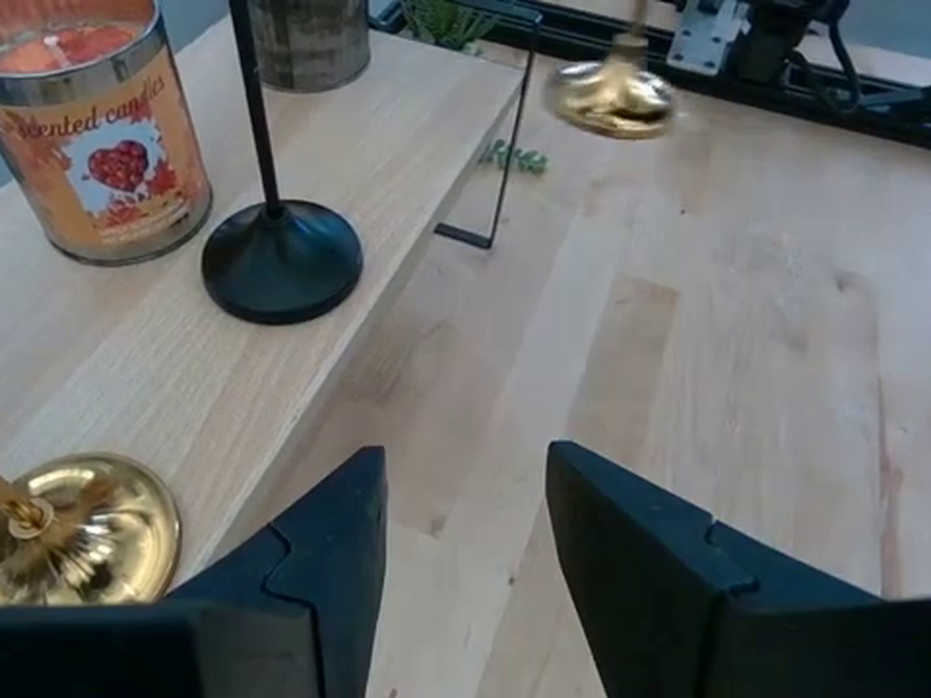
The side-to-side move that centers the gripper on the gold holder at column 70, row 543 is 106 millimetres left.
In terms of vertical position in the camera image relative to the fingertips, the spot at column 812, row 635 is further down.
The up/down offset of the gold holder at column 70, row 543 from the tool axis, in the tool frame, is 56 millimetres down.
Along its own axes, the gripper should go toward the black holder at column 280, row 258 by 60 millimetres left and 6 millimetres up.
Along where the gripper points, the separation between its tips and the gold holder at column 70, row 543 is 53 millimetres.
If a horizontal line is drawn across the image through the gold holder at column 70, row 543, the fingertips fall above it.
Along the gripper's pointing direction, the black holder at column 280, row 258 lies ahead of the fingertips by 153 millimetres.
